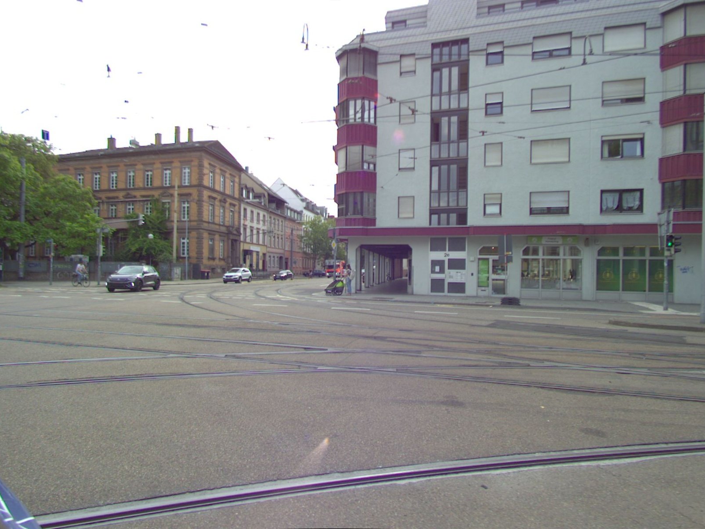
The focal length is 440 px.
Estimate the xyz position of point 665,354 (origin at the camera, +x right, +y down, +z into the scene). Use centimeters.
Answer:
(577, 161, 833)

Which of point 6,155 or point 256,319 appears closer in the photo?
point 256,319

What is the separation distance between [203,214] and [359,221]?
32002mm

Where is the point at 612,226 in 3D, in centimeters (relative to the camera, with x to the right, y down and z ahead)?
(1289, -183, 2229)

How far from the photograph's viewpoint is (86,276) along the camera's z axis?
33.0m

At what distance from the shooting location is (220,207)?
5708 centimetres

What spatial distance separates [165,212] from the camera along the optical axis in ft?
175

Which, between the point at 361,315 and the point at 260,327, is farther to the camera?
the point at 361,315

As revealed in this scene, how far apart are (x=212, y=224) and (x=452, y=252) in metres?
37.4

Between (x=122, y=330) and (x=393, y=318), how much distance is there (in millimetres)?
7146

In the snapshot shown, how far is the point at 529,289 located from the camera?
2436 cm

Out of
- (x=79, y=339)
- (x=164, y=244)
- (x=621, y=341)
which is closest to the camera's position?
(x=79, y=339)

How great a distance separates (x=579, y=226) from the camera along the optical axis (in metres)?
22.5

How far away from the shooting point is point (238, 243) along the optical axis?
202 feet

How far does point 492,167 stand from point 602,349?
18011 mm

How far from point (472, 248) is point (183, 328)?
739 inches

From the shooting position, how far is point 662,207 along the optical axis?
22.7m

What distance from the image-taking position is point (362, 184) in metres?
26.2

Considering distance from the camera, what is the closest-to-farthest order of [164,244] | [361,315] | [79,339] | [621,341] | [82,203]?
[79,339]
[621,341]
[361,315]
[82,203]
[164,244]

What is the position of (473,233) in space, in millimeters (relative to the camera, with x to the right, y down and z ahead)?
(6551, -1616, 23969)

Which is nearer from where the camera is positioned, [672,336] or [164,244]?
[672,336]

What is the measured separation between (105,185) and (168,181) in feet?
31.3

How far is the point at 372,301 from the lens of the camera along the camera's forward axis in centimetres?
2007
